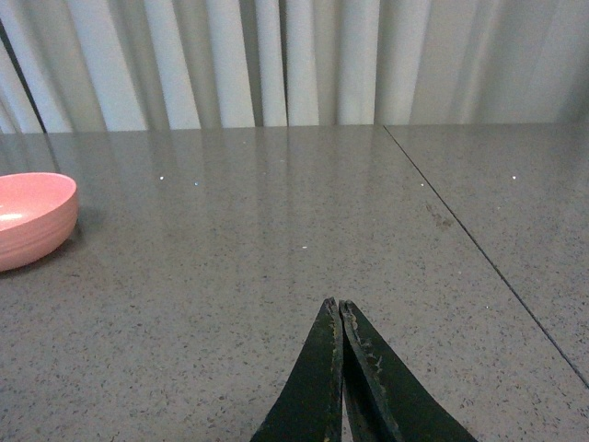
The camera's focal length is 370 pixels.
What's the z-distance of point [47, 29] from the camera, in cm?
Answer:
Approx. 63.1 centimeters
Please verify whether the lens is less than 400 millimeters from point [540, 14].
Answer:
No
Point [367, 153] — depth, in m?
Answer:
Approx. 0.576 meters
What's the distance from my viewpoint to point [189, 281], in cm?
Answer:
Approx. 31.0 centimeters
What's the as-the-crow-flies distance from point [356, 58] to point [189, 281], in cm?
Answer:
Approx. 53.1 centimeters
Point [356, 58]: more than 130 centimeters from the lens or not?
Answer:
No
